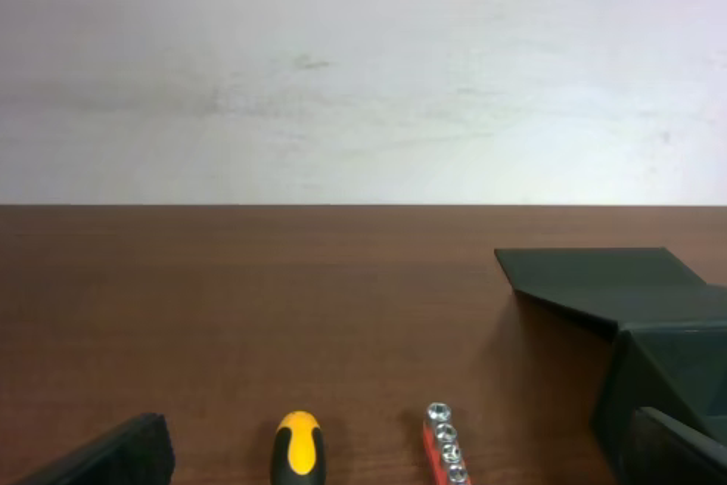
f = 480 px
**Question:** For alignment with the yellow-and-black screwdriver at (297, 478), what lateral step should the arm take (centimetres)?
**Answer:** 5.5 left

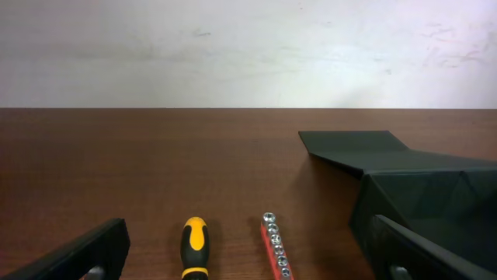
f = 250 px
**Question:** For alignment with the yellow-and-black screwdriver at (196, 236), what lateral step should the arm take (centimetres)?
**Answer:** 5.6 left

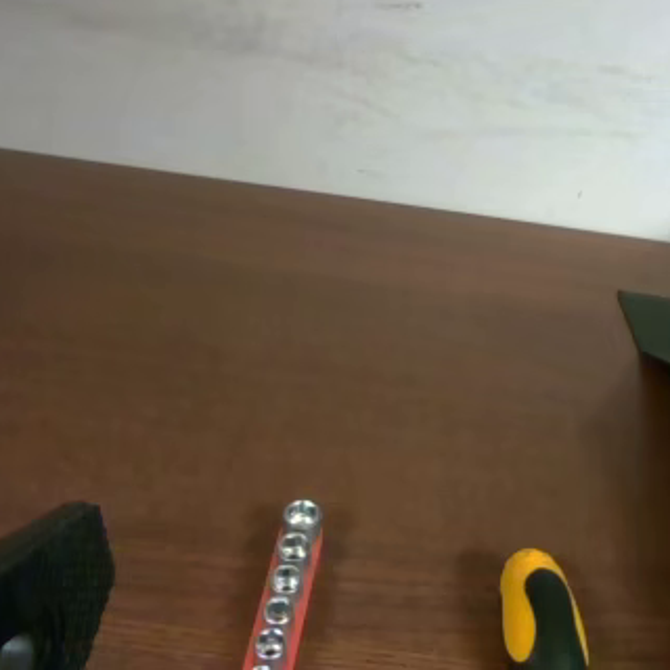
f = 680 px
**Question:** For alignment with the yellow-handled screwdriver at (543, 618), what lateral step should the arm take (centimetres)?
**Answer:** 3.9 right

